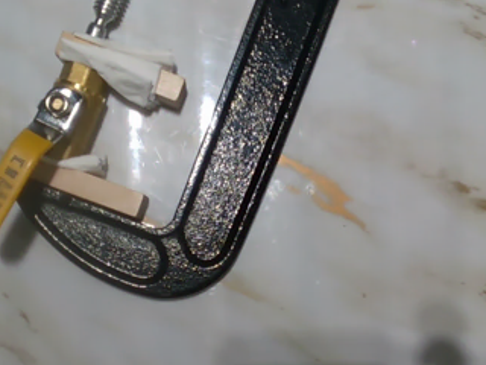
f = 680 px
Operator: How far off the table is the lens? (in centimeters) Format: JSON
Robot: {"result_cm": 42.7}
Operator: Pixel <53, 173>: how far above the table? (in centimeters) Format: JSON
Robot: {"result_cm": 2.5}
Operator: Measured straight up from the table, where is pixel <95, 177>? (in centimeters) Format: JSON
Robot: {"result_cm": 2.4}
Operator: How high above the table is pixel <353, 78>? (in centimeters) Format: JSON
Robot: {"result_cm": 0.0}
